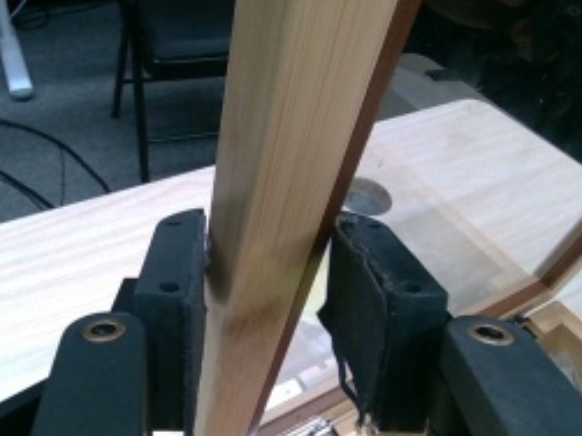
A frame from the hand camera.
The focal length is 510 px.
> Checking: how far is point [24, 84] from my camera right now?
Around 57.4 inches
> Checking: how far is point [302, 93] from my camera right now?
Around 3.0 inches
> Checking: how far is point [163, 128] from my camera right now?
Around 58.6 inches
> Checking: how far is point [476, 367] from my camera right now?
Around 2.6 inches
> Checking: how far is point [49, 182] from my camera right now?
Around 48.9 inches
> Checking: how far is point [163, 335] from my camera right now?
Around 3.0 inches
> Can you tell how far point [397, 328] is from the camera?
Around 3.1 inches
